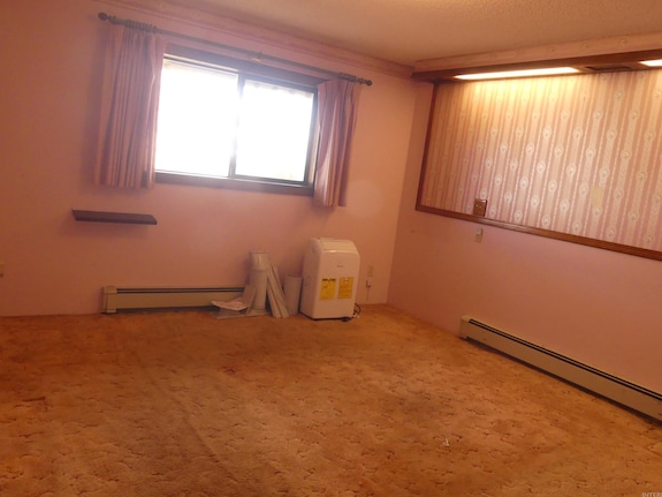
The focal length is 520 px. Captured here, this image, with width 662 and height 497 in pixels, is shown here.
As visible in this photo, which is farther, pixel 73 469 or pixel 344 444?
pixel 344 444

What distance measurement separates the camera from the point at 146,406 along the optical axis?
2.69 m

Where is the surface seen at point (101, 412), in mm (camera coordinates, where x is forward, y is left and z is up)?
(2575, 1143, -815)

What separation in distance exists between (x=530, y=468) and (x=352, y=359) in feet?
4.84

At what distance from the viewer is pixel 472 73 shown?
4368 millimetres

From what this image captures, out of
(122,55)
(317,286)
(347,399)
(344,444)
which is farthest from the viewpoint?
(317,286)

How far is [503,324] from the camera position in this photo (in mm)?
4359

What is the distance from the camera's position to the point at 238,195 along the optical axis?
4.48 meters

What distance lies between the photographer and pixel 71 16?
362 centimetres

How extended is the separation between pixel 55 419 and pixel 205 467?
2.66ft

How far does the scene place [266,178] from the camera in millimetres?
4668

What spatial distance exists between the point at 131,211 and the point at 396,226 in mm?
2643

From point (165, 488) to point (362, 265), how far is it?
3.44 metres

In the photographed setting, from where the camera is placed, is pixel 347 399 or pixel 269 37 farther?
pixel 269 37

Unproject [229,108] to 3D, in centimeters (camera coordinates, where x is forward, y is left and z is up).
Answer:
(440, 87, 119)

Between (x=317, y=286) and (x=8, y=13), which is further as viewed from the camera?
(x=317, y=286)

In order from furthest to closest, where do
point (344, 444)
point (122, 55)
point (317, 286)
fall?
point (317, 286) > point (122, 55) > point (344, 444)

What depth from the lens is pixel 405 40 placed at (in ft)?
13.7

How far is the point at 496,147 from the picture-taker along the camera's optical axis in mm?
4465

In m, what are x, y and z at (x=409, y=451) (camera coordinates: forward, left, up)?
(2.61, -0.40, -1.02)

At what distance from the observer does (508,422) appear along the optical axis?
10.1ft

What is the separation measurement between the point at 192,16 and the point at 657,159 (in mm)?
3528

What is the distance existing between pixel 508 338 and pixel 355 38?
9.14ft
